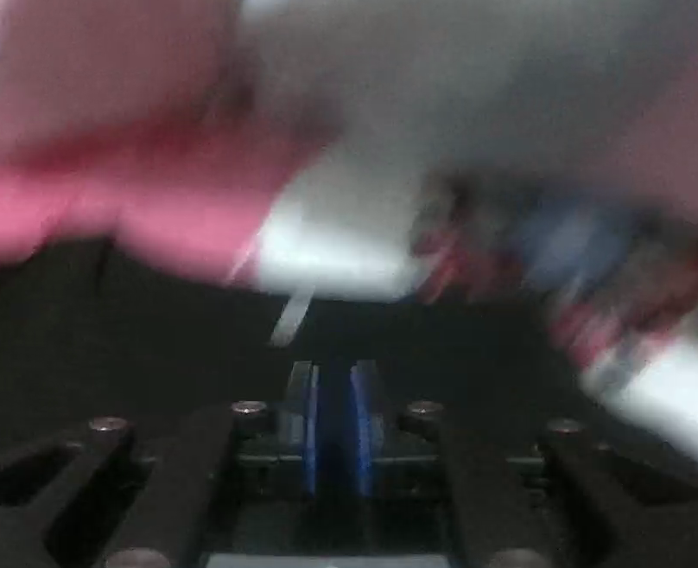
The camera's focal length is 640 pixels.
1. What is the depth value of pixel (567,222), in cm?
24.9 cm
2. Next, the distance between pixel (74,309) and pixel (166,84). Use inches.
4.9 in
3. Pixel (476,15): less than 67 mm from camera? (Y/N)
N
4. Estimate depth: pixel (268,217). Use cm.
29.0 cm
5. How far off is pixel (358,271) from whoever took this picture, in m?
0.256 m
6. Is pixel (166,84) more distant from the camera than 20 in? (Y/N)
N
